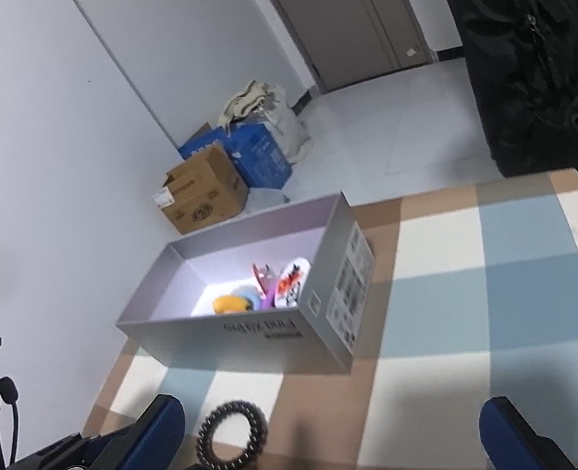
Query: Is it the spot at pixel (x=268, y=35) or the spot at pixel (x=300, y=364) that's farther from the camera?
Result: the spot at pixel (x=268, y=35)
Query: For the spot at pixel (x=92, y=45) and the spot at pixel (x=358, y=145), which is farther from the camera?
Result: the spot at pixel (x=358, y=145)
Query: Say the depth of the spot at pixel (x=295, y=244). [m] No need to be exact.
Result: 0.3 m
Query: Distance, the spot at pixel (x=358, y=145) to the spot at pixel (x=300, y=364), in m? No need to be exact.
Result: 1.4 m
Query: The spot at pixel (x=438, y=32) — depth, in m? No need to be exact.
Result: 1.9 m
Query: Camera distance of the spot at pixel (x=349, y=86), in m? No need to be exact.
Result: 2.4 m
